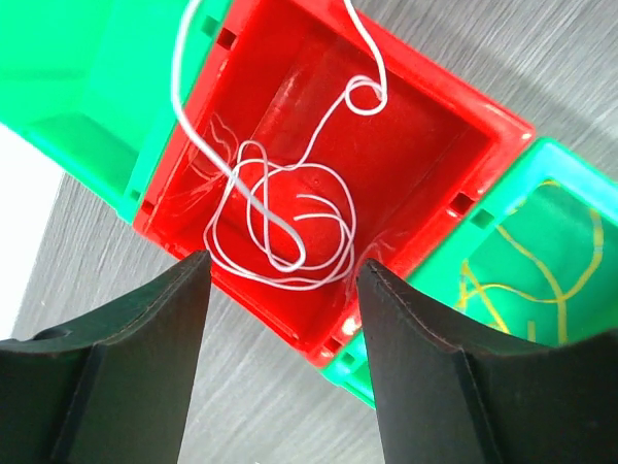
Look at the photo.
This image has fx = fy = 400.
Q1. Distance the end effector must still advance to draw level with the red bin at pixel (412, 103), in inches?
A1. Something like 4.0in.

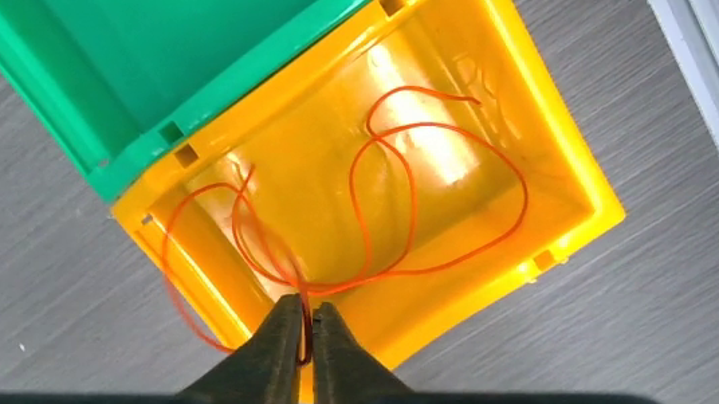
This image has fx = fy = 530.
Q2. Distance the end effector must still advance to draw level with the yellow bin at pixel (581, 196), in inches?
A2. Something like 2.4in.

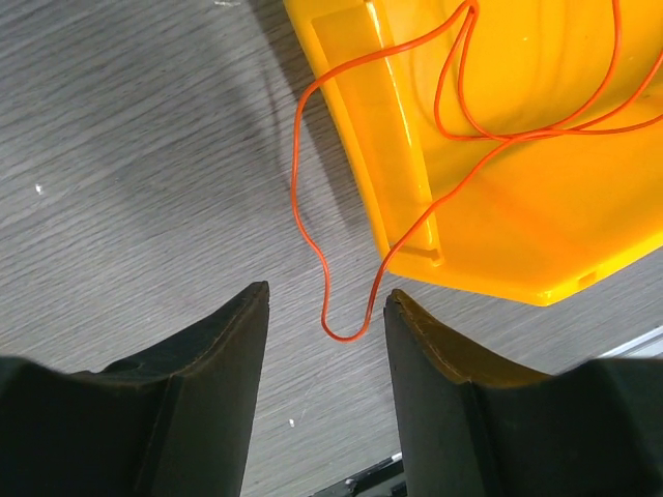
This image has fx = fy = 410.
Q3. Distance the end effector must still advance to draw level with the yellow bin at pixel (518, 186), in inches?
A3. Something like 2.0in.

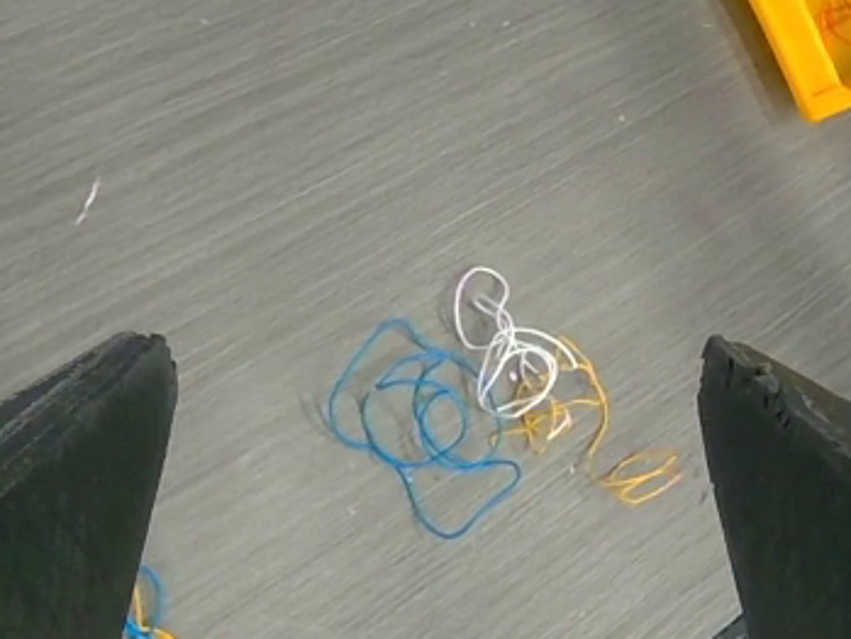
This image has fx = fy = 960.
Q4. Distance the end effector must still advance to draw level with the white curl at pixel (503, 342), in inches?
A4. Something like 8.5in.

